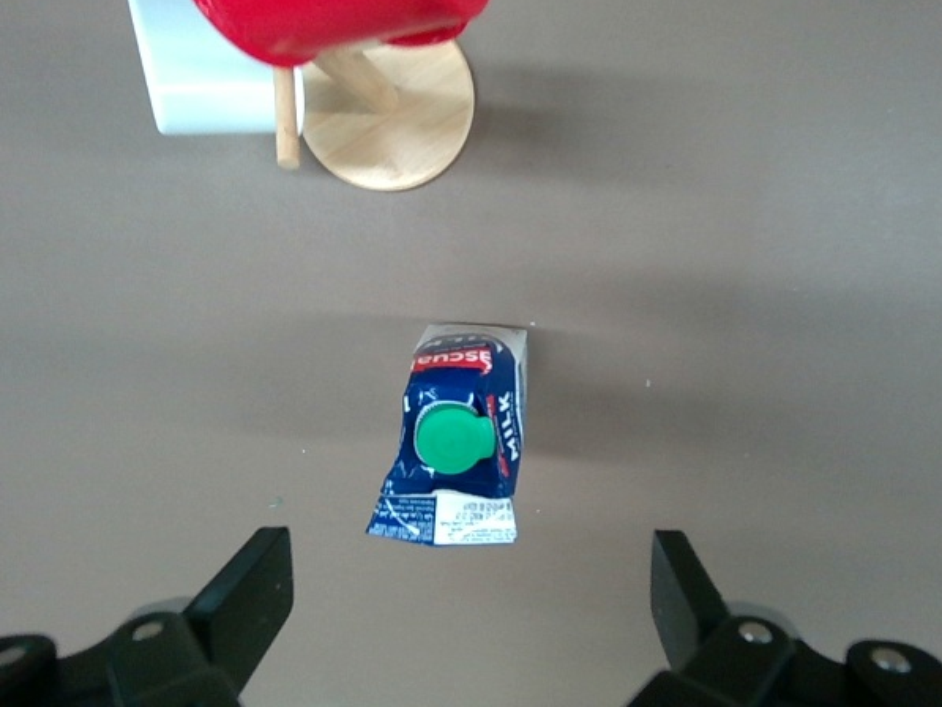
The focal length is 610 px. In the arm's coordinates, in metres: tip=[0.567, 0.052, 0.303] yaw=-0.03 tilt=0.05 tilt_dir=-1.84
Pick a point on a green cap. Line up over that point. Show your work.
Green cap: at (453, 437)
Where the gripper would land: (490, 435)
Gap right in the picture ~ -0.016 m
Gap up in the picture ~ 0.001 m
Picture right, in the arm's axes = (cos(yaw), sin(yaw)) = (cos(-0.03), sin(-0.03)) = (1.000, -0.030)
Picture up, in the arm's axes = (-sin(yaw), cos(yaw)) = (0.030, 1.000)
Move = gap right * picture right + gap up * picture up = -0.016 * (1.000, -0.030) + 0.001 * (0.030, 1.000) = (-0.016, 0.001) m
Goal = tip + move = (0.567, 0.052) + (-0.016, 0.001) = (0.551, 0.053) m
Length of the move = sqrt((-0.016)**2 + 0.001**2) = 0.016 m
Lined up before the move (within 0.02 m)? 0.016 < 0.02, so yes
